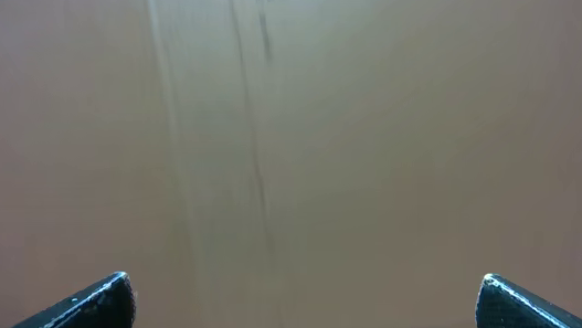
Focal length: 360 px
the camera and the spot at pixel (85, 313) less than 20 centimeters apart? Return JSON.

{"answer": true}

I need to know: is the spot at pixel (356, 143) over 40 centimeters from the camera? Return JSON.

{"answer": true}

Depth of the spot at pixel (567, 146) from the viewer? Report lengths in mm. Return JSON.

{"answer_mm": 527}

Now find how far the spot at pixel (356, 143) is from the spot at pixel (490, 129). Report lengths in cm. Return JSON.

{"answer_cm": 21.0}

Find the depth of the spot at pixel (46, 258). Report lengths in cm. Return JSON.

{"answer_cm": 75.2}

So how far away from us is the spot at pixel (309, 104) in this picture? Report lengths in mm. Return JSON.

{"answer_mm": 598}

